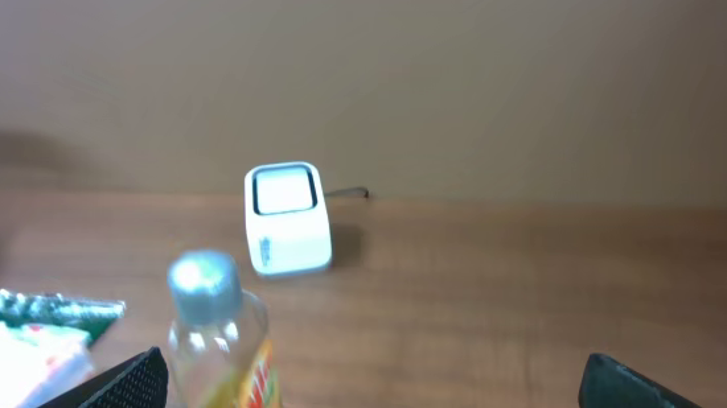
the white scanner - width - 8.7 centimeters
